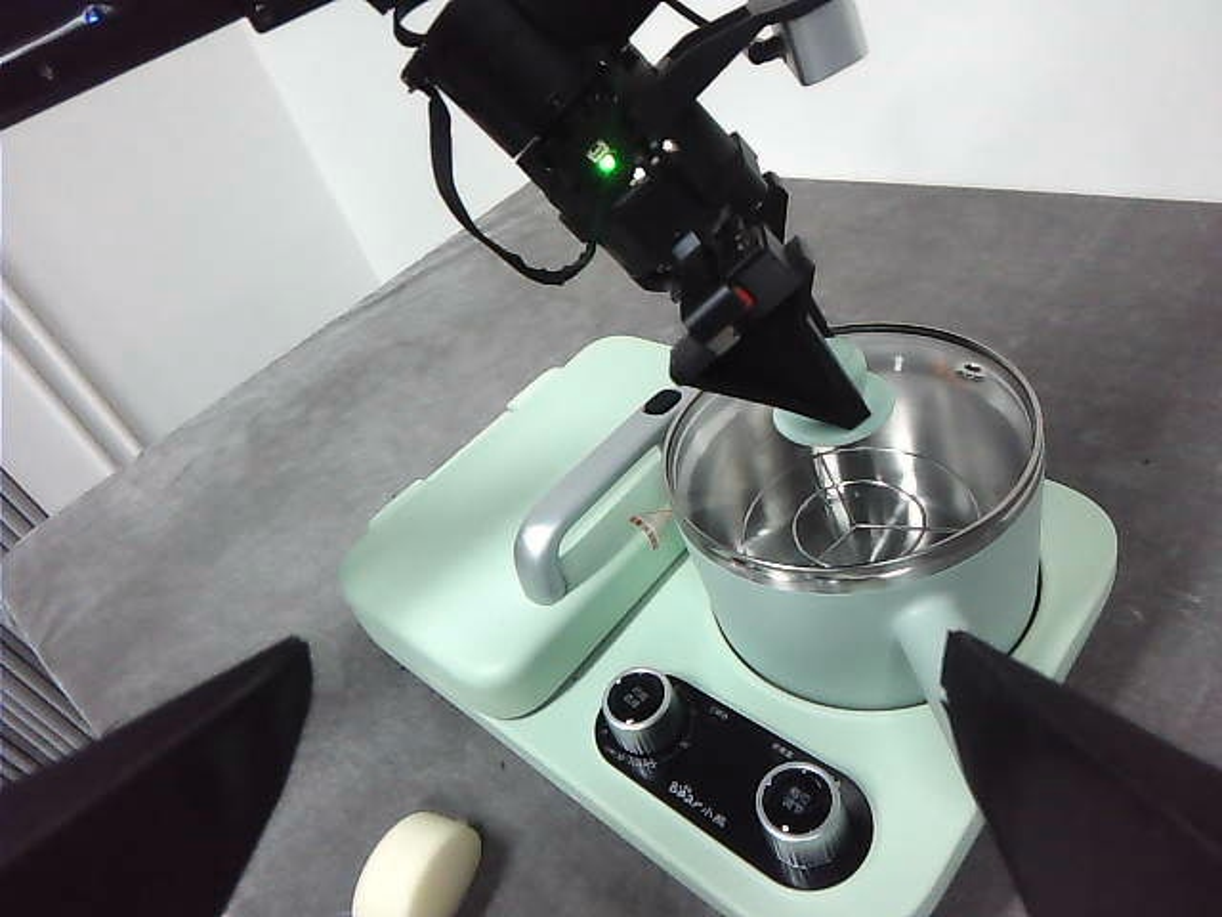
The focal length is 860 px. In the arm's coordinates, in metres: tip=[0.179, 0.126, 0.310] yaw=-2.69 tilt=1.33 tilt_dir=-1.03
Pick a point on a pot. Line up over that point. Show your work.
Pot: at (862, 612)
Where the gripper would land: below the image
Offset right in the image ≈ 0.040 m
Offset up in the image ≈ 0.147 m
Image right, in the arm's axes = (cos(yaw), sin(yaw)) = (cos(-2.69), sin(-2.69)) = (-0.900, -0.436)
Image up, in the arm's axes = (-sin(yaw), cos(yaw)) = (0.436, -0.900)
Move = offset right · image right + offset up · image up = 0.040 · (-0.900, -0.436) + 0.147 · (0.436, -0.900) = (0.028, -0.150) m
Target = tip + move = (0.179, 0.126) + (0.028, -0.150) = (0.207, -0.024) m
Distance to move = √(0.028² + (-0.150)²) = 0.153 m
Lined up already (within 0.02 m)? 0.153 ≥ 0.02, so no
